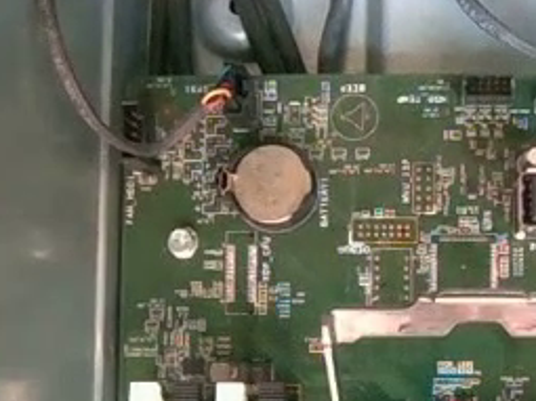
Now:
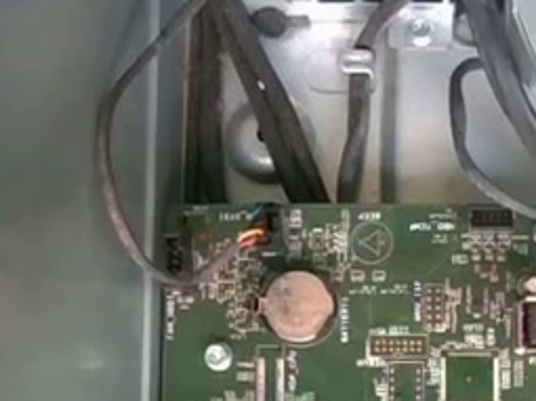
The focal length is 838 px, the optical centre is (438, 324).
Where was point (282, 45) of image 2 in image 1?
out of view
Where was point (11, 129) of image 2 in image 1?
out of view
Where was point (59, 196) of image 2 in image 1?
out of view
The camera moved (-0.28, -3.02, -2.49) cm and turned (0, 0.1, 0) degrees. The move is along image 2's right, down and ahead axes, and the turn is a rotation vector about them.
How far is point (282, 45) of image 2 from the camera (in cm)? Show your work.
Same point in image 1: out of view, so can't triangulate
Depth by eye ~ 26.3 cm
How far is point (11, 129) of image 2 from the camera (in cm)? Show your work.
Same point in image 1: out of view, so can't triangulate
Depth by eye ~ 16.2 cm
